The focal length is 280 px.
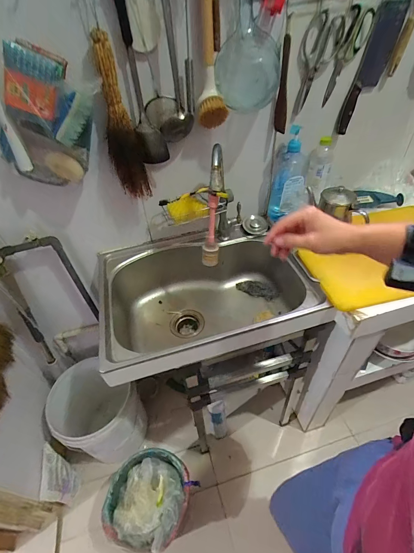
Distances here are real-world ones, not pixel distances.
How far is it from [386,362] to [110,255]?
96.3 centimetres

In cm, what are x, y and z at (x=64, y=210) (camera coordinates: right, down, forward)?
(-40.4, -18.7, 80.1)

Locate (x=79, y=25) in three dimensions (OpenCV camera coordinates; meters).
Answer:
(-0.253, -0.498, 0.559)

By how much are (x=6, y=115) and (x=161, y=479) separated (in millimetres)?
1056

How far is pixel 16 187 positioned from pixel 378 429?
150.6 cm

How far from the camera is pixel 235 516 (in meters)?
1.01

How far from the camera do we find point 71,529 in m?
1.02

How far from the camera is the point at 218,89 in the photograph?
0.68m

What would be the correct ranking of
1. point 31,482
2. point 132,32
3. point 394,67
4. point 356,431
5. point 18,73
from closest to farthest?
point 18,73 < point 132,32 < point 394,67 < point 31,482 < point 356,431

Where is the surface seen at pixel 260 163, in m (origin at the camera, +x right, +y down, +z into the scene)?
(0.166, -0.349, 0.874)

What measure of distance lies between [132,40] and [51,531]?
1.53 metres

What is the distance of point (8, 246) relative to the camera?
2.448 ft

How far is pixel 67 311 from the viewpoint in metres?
1.02

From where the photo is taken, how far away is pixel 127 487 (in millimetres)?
898

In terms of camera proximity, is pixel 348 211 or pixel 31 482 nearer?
pixel 348 211

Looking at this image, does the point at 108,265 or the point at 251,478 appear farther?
the point at 251,478

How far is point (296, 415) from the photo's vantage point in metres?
1.22

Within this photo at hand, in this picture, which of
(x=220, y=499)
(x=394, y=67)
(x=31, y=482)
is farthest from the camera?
(x=220, y=499)

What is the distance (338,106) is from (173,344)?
0.89 meters

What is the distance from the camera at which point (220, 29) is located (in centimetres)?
60.7

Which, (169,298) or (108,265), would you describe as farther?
(169,298)

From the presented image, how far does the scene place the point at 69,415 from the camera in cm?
126.1

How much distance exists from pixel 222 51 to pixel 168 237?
0.50m
